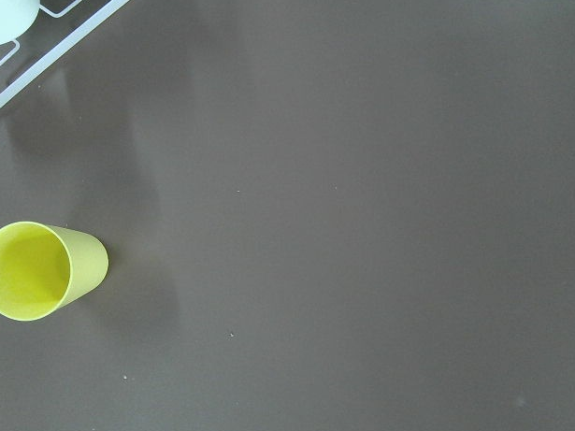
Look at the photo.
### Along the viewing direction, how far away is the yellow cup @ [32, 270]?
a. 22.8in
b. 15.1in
b.

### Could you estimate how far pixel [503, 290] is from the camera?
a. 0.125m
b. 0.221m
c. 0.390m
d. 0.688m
c.

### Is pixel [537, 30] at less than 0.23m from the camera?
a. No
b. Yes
a.

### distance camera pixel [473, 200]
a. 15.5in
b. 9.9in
a.

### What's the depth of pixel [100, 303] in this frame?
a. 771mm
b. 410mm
b.

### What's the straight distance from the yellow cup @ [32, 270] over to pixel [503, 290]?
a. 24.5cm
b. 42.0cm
b.

